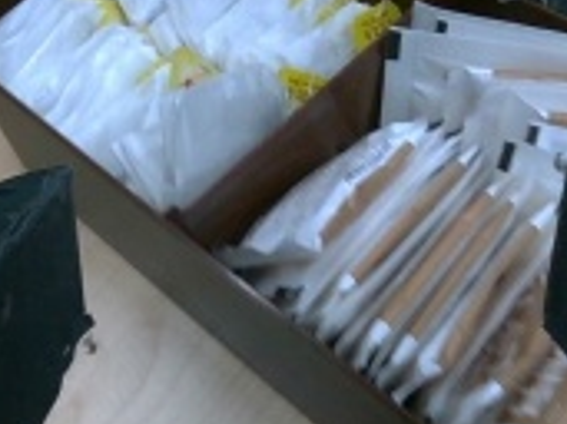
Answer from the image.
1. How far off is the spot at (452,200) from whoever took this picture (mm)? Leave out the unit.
181
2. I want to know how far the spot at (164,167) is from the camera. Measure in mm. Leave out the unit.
199
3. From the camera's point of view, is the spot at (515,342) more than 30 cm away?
No.
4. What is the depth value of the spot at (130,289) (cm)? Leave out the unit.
23.3
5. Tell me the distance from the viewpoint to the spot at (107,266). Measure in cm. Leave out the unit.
23.8
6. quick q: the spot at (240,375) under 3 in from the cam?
No.
